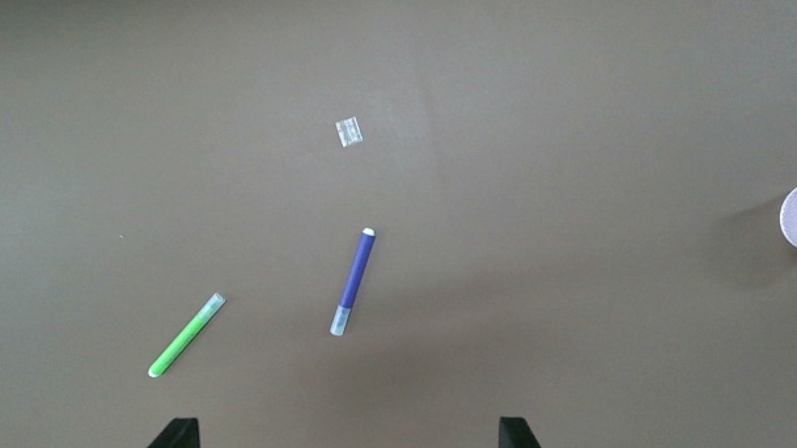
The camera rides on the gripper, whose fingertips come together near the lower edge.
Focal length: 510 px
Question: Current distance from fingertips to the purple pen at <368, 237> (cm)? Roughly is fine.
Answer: From the end effector fingertips to the purple pen at <368, 237> it is 44 cm.

